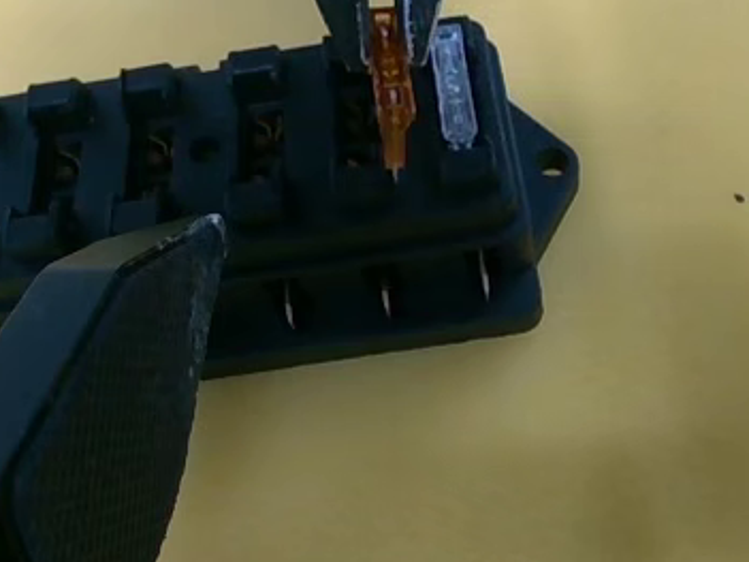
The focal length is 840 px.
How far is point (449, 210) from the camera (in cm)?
11.2
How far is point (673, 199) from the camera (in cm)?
13.8
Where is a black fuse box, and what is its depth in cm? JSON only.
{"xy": [237, 195], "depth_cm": 11.3}
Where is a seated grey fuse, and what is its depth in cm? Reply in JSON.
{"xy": [451, 86], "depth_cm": 11.9}
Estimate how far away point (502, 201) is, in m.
0.11
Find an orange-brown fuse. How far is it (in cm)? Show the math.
Position in the image: (389, 103)
Edge pixels: (381, 6), (404, 165)
Size in pixels = √((404 - 381)² + (165 - 6)²) = 161 px
True size ≈ 2.1 cm
Depth = focal length × true size / size in pixels = 840 × 2.1 / 161 = 11.0 cm
